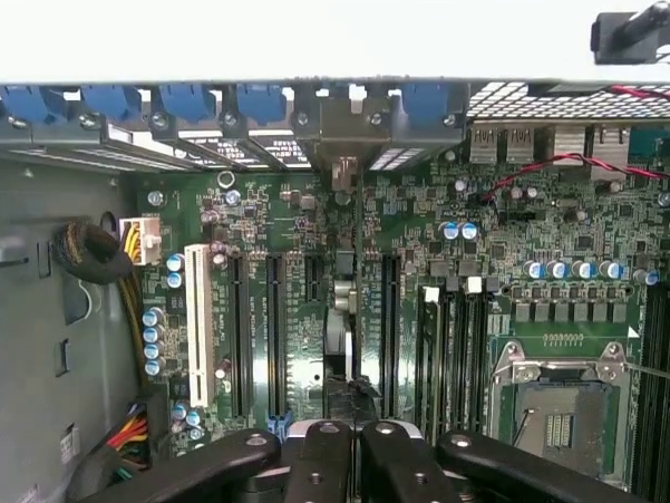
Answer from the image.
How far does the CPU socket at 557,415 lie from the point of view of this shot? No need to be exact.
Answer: In this image, the depth of the CPU socket at 557,415 is roughly 24 cm.
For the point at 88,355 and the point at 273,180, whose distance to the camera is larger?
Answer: When the point at 88,355 and the point at 273,180 are compared by camera distance, the farther is the point at 273,180.
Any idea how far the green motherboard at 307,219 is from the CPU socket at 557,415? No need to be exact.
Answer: The straight-line distance between the green motherboard at 307,219 and the CPU socket at 557,415 is 18 cm.
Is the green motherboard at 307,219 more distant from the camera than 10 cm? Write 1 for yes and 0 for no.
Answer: 1
